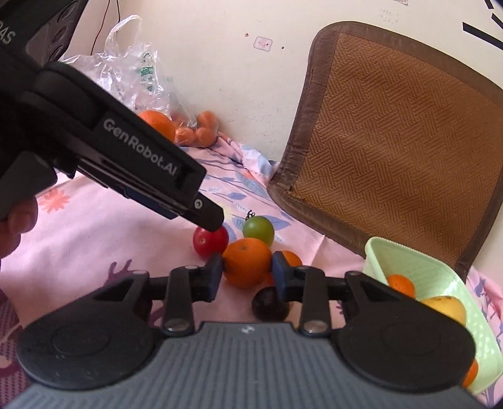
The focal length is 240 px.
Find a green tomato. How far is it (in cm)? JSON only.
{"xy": [259, 227], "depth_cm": 20.4}
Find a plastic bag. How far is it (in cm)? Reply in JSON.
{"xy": [131, 75], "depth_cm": 36.4}
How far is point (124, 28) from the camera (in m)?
0.300
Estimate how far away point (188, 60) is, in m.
0.426
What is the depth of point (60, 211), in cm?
15.9
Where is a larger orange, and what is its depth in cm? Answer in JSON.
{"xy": [247, 257], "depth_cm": 13.6}
